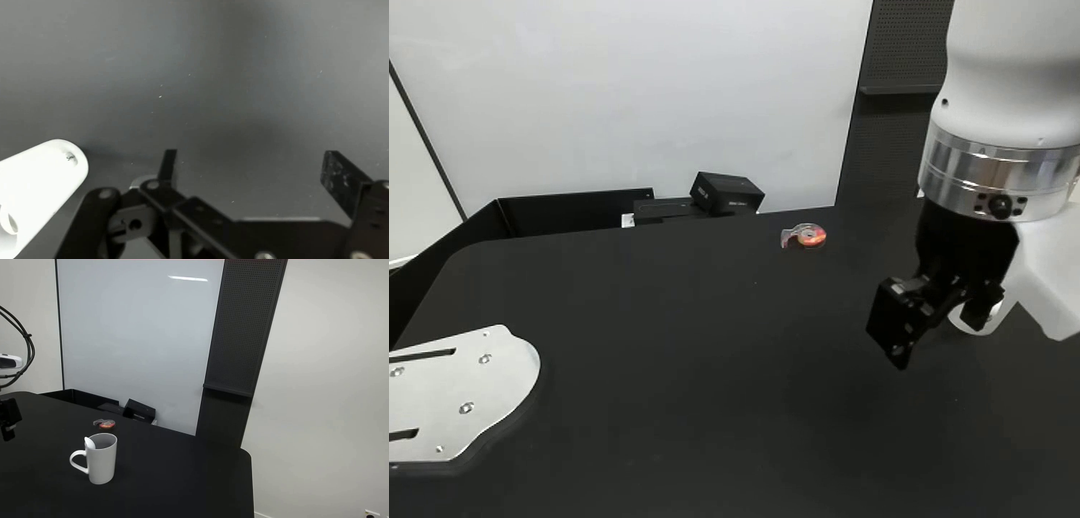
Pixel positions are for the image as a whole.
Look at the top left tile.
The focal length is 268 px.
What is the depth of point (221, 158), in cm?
32.6
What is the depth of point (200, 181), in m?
0.339
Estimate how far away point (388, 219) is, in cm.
8.8
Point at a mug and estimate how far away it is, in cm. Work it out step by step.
Pixel: (38, 182)
Edge pixels: (5, 159), (37, 233)
Apparent size = √((37 - 5)² + (233 - 159)²) = 81 px
Actual size ≈ 8.1 cm
Distance from the camera = focal length × actual size / apparent size = 268 × 8.1 / 81 = 26.8 cm
